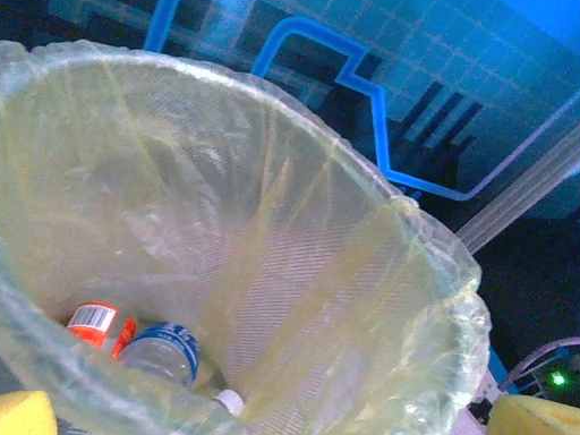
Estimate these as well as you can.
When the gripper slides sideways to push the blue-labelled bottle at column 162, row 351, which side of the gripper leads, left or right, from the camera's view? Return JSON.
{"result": "left"}
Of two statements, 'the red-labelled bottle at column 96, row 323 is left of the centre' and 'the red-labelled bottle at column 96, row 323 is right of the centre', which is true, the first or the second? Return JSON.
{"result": "the first"}
